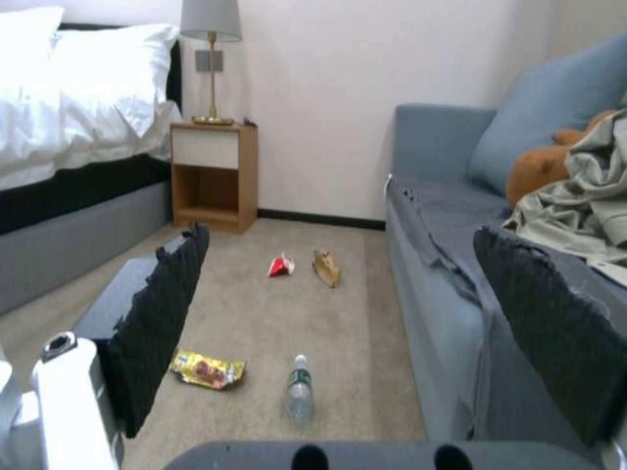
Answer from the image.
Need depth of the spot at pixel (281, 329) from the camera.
about 1040mm
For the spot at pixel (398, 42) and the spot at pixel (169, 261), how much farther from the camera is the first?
about 1717mm
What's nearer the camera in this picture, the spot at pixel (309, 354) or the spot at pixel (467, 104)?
the spot at pixel (309, 354)
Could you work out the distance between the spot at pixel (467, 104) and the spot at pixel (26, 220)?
about 2042mm
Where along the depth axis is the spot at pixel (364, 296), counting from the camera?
about 1285mm
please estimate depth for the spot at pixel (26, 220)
about 1038mm
